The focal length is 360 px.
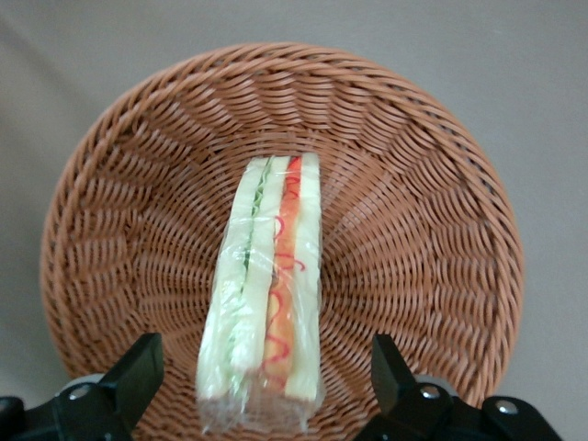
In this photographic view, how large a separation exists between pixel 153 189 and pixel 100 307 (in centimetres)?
8.9

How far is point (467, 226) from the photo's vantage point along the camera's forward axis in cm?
21.6

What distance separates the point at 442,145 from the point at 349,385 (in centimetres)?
18.3

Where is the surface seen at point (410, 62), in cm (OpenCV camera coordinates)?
(7.6, -10.9, 23.6)

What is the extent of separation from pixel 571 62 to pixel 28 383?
47.7 cm

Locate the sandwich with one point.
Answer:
(266, 294)

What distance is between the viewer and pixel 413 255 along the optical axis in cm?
24.9

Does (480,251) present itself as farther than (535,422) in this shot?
Yes

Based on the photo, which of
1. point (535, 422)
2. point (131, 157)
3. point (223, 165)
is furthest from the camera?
point (223, 165)

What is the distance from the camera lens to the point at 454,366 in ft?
0.763

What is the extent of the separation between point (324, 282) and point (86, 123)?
0.684ft

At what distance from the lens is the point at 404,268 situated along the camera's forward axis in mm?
250

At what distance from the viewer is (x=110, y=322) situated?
9.85 inches

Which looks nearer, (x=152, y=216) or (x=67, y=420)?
(x=67, y=420)

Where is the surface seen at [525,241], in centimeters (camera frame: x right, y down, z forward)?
(16.2, 1.1, 25.2)

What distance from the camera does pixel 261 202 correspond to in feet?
0.667

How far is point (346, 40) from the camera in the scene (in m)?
0.237

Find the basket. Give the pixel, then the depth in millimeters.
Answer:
(110, 230), 242 millimeters

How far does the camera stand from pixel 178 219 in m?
0.254
